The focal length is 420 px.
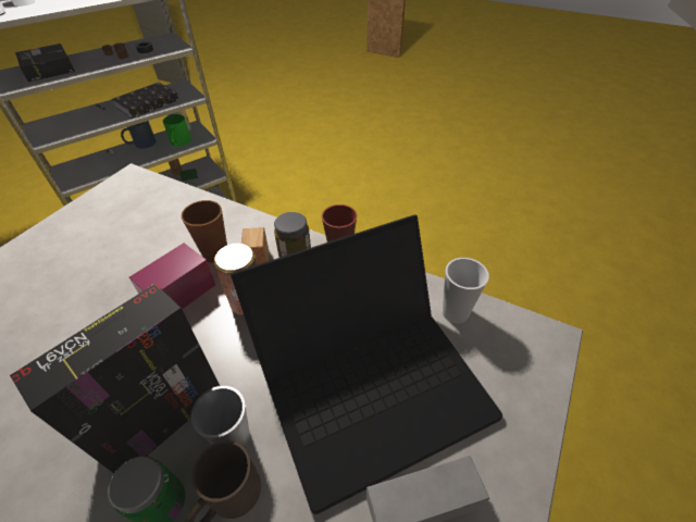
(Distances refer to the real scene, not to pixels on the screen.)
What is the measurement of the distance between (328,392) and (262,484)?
152 mm

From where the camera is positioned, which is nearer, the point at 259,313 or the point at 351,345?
the point at 259,313

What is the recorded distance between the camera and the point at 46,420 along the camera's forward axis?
426 millimetres

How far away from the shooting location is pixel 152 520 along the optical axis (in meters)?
0.49

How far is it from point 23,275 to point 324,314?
629 mm

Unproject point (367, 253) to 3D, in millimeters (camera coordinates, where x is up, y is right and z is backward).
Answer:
(11, 30, -650)

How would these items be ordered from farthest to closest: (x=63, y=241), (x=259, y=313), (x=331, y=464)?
(x=63, y=241), (x=259, y=313), (x=331, y=464)

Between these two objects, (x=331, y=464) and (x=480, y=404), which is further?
(x=480, y=404)

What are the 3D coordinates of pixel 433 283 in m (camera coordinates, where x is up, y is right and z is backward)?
(-0.043, 0.163, -0.797)

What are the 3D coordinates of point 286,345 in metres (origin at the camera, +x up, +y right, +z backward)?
(-0.130, -0.095, -0.643)

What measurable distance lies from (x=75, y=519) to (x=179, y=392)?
0.20m

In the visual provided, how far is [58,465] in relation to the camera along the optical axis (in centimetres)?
57.7

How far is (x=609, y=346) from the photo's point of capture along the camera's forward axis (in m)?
1.42

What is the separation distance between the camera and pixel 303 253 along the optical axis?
0.61m

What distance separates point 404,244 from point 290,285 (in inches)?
7.60

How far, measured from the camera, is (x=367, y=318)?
2.242ft

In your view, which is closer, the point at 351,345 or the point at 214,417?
the point at 214,417

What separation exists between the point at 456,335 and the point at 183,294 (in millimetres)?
486

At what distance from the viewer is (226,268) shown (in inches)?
26.12

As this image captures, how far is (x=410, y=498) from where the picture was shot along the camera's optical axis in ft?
1.65

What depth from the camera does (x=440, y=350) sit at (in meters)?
0.68

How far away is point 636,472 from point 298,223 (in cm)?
117.5

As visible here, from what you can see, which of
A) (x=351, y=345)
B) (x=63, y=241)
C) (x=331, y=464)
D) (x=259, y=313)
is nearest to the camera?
(x=331, y=464)
